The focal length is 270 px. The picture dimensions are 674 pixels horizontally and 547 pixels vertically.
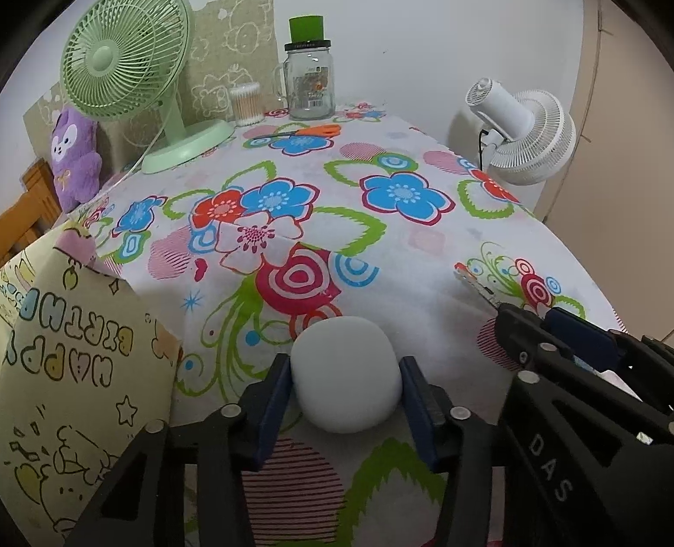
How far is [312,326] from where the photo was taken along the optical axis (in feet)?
0.397

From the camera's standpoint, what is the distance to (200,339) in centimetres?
13.8

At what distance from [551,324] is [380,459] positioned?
11.4cm

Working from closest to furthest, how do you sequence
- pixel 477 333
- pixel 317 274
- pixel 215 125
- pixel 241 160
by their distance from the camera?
pixel 477 333 < pixel 317 274 < pixel 241 160 < pixel 215 125

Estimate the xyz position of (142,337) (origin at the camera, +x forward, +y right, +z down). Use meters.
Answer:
(0.096, -0.090, 0.028)

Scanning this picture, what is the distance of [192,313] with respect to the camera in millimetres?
149

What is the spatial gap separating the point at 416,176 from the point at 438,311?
0.157 m

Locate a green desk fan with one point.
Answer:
(122,62)

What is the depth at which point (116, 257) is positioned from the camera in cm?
19.4

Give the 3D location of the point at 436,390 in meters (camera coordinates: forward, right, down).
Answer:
(0.087, 0.037, 0.043)

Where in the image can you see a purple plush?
(75, 159)

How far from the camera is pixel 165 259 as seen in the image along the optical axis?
184 mm

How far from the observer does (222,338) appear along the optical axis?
0.451 ft

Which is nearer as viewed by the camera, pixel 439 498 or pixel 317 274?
pixel 439 498

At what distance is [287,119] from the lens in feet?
1.315

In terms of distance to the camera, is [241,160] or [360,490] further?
[241,160]

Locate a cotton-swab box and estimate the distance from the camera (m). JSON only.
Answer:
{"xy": [244, 104], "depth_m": 0.379}

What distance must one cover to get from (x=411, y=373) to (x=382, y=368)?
0.041 ft

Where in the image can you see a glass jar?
(309,85)

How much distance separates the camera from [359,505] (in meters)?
0.080

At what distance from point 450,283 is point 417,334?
44 millimetres
